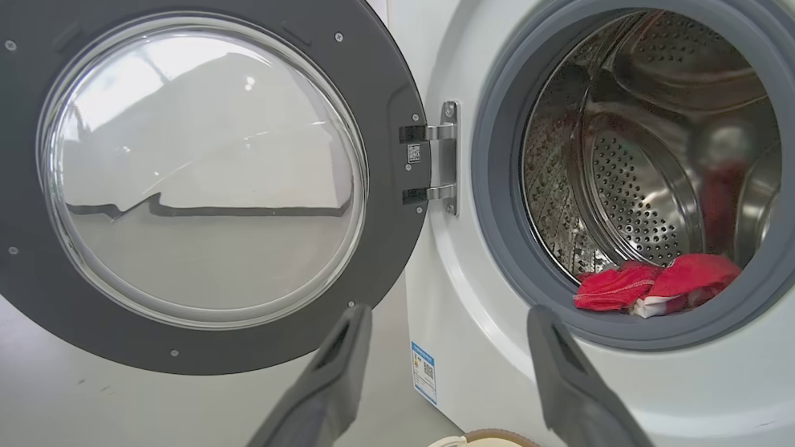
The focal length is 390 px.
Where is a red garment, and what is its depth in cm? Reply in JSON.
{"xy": [613, 288], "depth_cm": 44.4}
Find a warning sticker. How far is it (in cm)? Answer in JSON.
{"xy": [423, 367], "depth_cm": 70.5}
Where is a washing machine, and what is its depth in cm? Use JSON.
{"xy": [217, 150], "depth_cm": 37.6}
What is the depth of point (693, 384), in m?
0.344
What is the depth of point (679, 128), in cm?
62.4
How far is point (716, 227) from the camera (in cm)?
62.3
